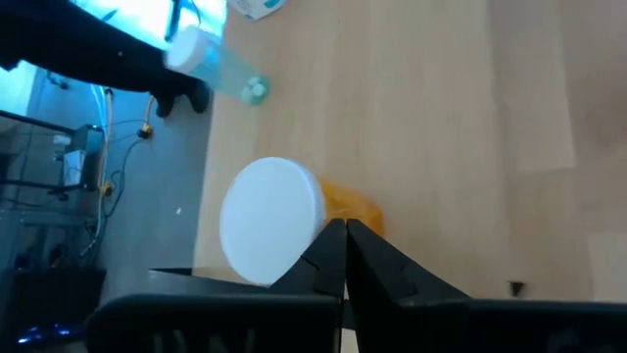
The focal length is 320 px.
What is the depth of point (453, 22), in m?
0.155
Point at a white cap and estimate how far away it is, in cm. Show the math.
Pixel: (186, 53)
Endpoints: (177, 71), (199, 28)
Apparent size = √((199 − 177)² + (71 − 28)²) = 48 px
True size ≈ 2.8 cm
Depth = focal length × true size ÷ apparent size = 320 × 2.8 ÷ 48 = 18.7 cm
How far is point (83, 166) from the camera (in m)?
2.692
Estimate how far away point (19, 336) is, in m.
1.968
